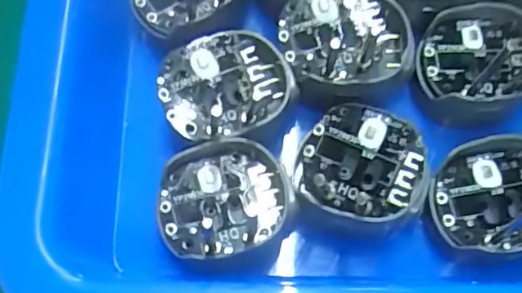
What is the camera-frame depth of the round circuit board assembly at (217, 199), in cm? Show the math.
Edge pixels: (156, 201), (295, 201)
Physical span parallel to the image plane ≈ 2.9 cm
Apparent span = 295 − 156 = 139 px
Focal length ≈ 580 px
Depth = focal length × physical span / apparent span = 580 × 2.9 / 139 = 12.1 cm
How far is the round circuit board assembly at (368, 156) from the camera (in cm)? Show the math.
Edge pixels: (295, 165), (426, 165)
Physical span parallel to the image plane ≈ 2.7 cm
Apparent span = 426 − 295 = 131 px
Depth = focal length × physical span / apparent span = 580 × 2.7 / 131 = 12.0 cm
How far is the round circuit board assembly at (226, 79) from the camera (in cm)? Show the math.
Edge pixels: (156, 86), (296, 86)
Physical span parallel to the image plane ≈ 3.1 cm
Apparent span = 296 − 156 = 140 px
Depth = focal length × physical span / apparent span = 580 × 3.1 / 140 = 12.8 cm
